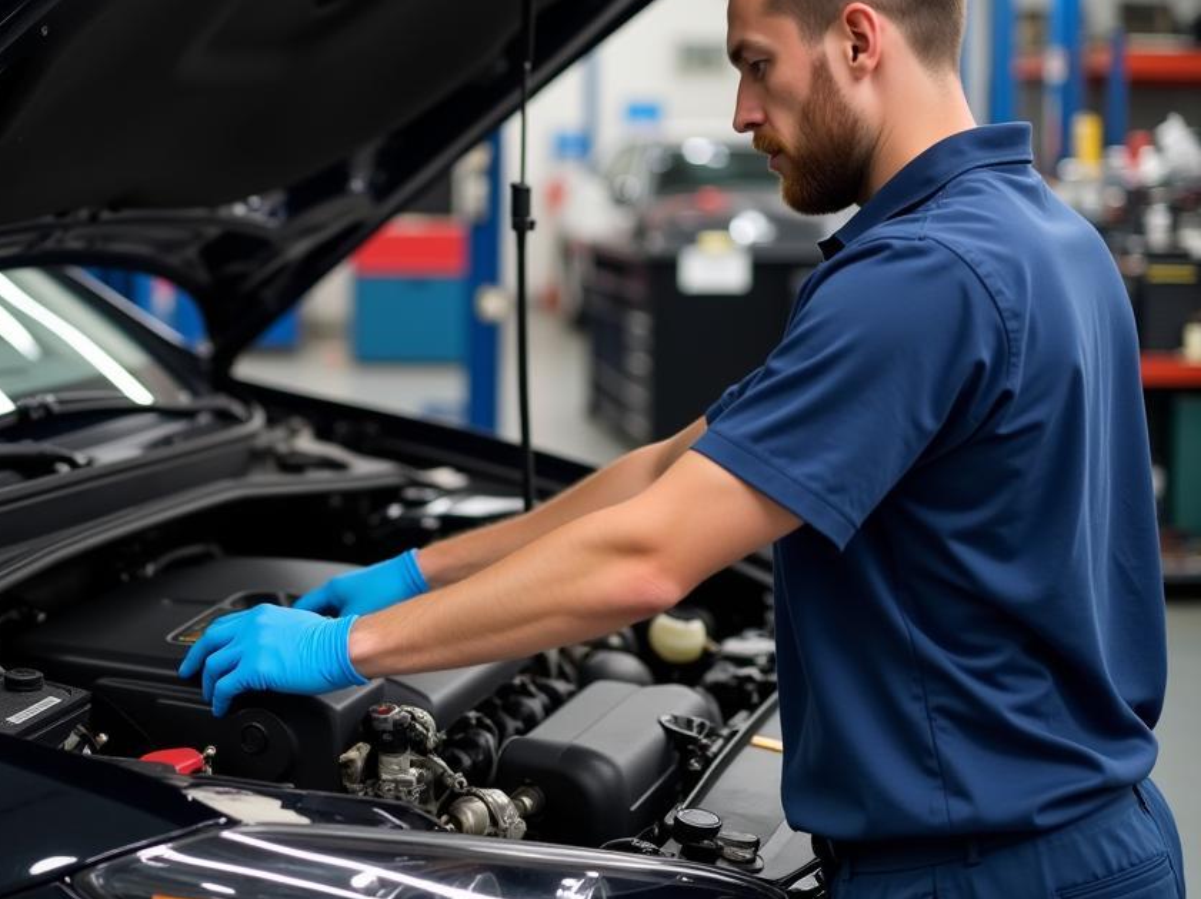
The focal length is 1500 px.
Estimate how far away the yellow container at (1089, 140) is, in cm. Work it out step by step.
Opposite edges: (1089, 111), (1089, 169)
True size ≈ 27.6 cm
Size in pixels = 169 − 111 = 58 px
Depth = focal length × true size ÷ size in pixels = 1500 × 27.6 ÷ 58 = 713.8 cm
